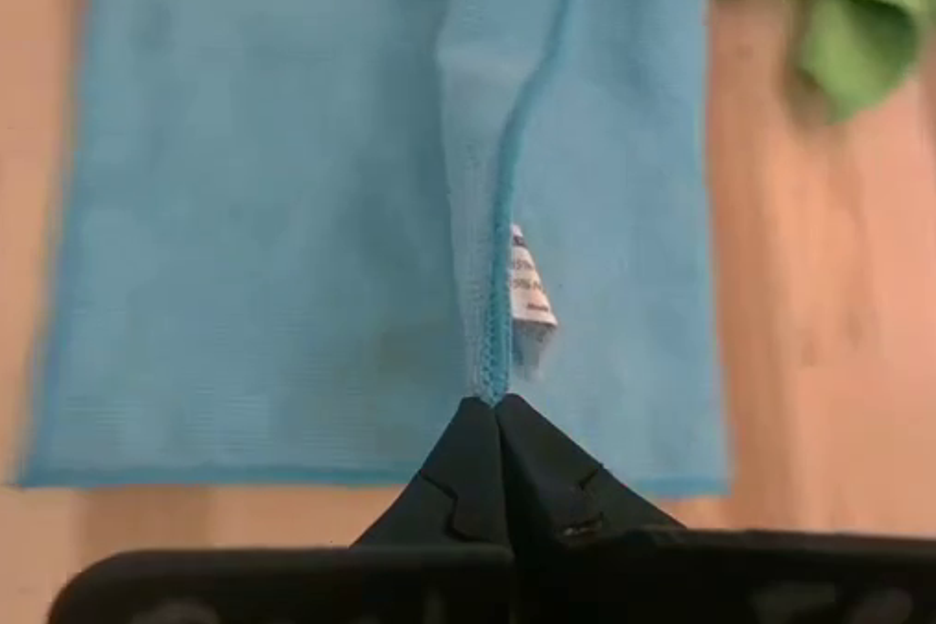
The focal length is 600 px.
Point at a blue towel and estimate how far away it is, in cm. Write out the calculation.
Location: (333, 126)
Endpoints: (63, 238), (708, 238)
Apparent span = 708 - 63 = 645 px
True span ≈ 22.8 cm
Depth = focal length × true span / apparent span = 600 × 22.8 / 645 = 21.2 cm
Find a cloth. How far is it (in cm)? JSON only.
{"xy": [874, 19], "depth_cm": 25.9}
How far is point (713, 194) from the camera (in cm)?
24.5
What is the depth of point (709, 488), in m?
0.221
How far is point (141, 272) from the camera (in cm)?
18.8
